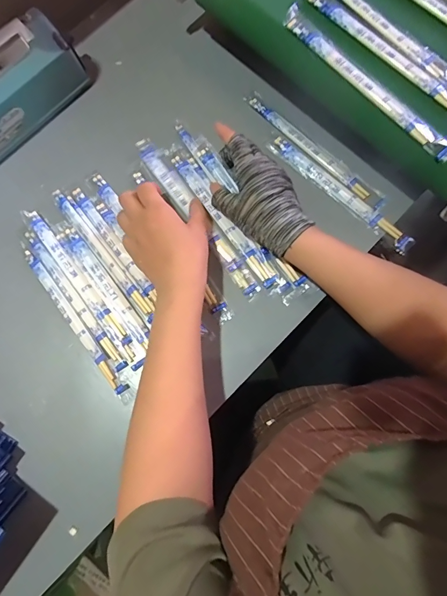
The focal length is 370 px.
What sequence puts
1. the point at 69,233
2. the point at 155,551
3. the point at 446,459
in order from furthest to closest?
1. the point at 69,233
2. the point at 155,551
3. the point at 446,459

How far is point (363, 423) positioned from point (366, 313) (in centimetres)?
14.2

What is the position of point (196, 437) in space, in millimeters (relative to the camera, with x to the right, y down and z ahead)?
(-23, 121, 321)

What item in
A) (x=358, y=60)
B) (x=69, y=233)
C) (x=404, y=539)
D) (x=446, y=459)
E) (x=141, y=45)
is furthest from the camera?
(x=141, y=45)

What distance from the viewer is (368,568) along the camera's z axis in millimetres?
191

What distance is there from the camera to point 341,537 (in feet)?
0.686

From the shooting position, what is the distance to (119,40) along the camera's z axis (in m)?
0.502

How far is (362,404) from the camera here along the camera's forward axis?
0.294m

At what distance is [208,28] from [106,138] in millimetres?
202

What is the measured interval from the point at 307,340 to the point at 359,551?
335 mm

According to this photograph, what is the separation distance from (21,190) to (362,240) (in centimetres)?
45.7

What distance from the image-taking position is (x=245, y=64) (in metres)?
0.488

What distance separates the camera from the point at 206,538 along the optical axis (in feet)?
0.874

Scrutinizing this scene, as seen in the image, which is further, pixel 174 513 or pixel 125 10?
pixel 125 10

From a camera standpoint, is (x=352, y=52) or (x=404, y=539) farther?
(x=352, y=52)

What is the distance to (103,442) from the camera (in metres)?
0.477

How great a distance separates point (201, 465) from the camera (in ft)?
1.044

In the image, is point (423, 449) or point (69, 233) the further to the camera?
point (69, 233)

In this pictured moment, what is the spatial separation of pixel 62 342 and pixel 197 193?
10.69 inches

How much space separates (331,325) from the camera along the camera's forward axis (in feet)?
1.688

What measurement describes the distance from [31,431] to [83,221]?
0.254 m

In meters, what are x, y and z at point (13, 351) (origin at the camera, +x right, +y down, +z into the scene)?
(-0.267, 0.068, 0.475)

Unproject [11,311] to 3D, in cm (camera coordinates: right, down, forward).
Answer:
(-28.1, 1.8, 49.4)
